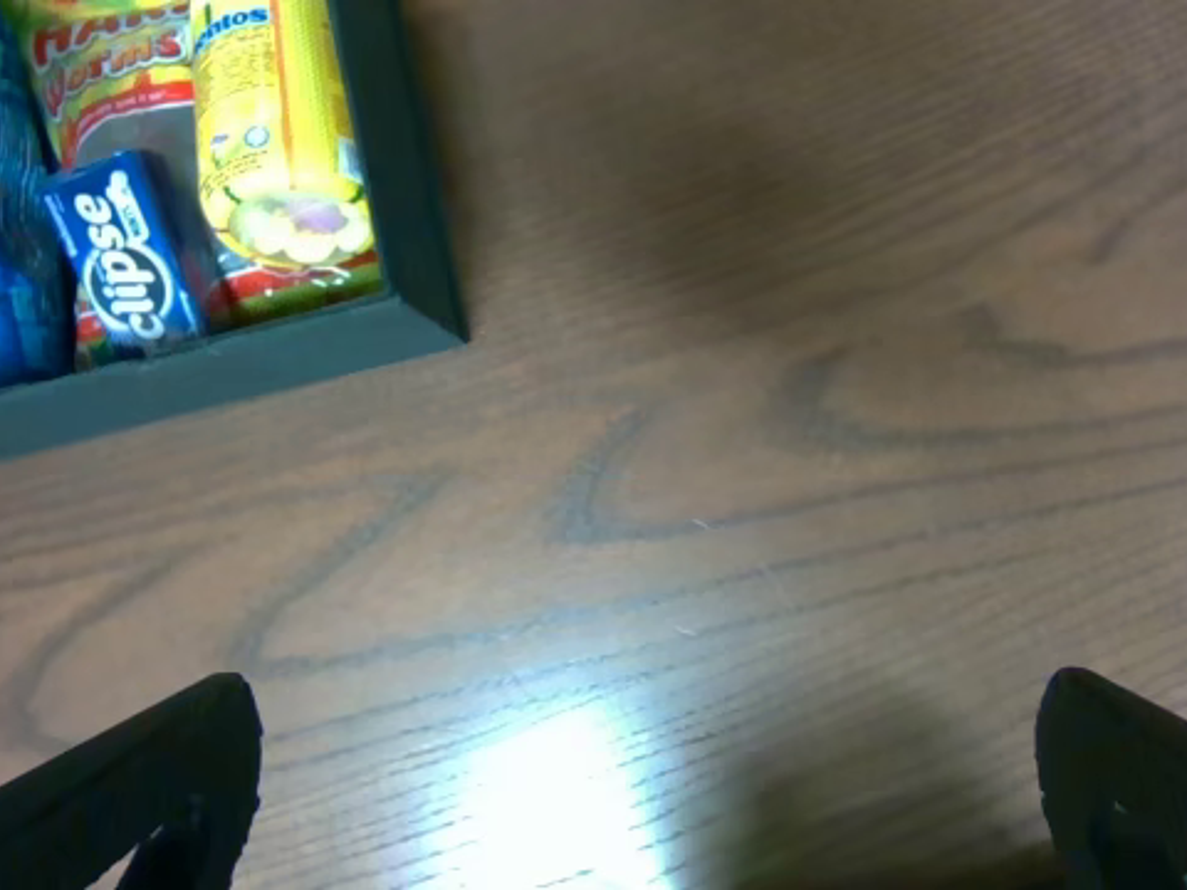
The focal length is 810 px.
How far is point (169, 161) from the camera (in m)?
0.283
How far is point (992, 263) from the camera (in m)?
0.307
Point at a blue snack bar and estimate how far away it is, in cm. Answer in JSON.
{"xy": [137, 295], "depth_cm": 27.2}
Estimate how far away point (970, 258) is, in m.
0.307
